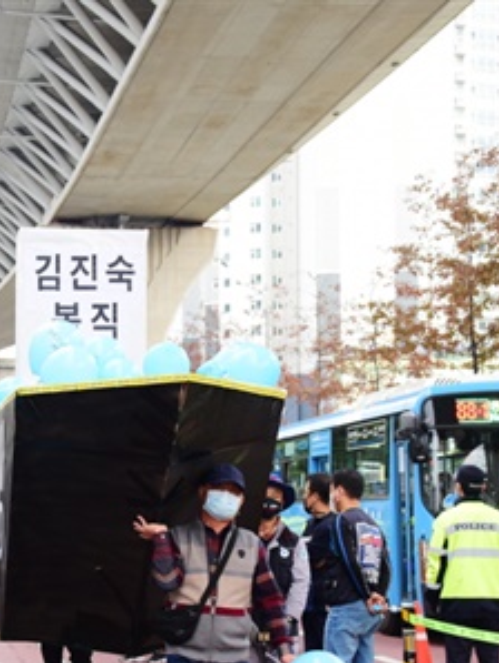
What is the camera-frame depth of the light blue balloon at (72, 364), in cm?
689.8
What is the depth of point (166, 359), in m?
7.139
